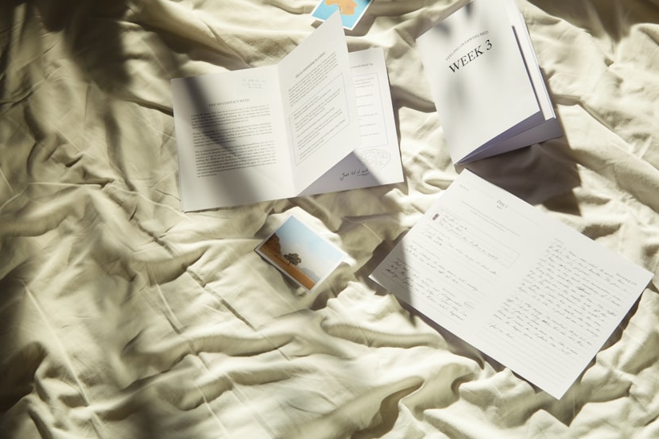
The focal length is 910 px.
The 3D distance between the white paper booklet seen at <512, 283> and the spot at pixel <639, 94> comes to 0.32 metres.
Along the camera's viewing axis, the closed booklet seen at <487, 80> is 1.28 metres out.
The distance from the camera to the small photo card seen at <301, 253> comes out to 1.22 metres.
From the viewpoint of this photo, the white paper booklet seen at <512, 283> is 1.19 metres away.
The spot at pixel <280, 295> lies at roughly 1.19 metres from the camera.
In the real scene, the small photo card seen at <301, 253> and the closed booklet seen at <487, 80> are separated by 0.35 metres, point to point.
A straight line from the spot at pixel <471, 311> to the spot at pixel <280, 295> would be 0.25 metres long.
